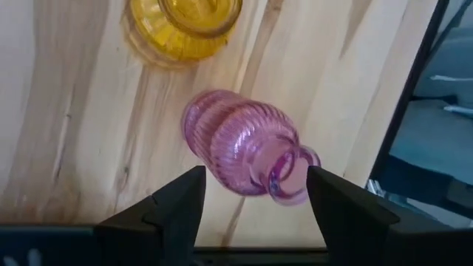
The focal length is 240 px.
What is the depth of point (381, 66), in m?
0.30
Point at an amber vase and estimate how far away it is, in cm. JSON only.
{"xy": [183, 26], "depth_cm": 9.6}
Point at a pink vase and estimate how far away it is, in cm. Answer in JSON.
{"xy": [247, 151], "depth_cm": 13.0}
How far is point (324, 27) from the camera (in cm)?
24.9
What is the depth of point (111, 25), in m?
0.18
